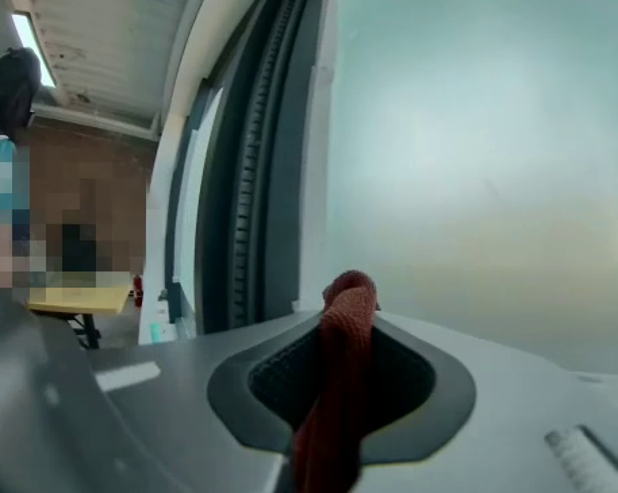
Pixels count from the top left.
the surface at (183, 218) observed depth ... 162 cm.
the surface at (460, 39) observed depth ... 10 cm.
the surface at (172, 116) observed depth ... 220 cm.
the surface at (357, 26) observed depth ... 19 cm.
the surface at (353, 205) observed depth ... 21 cm.
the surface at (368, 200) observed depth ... 19 cm.
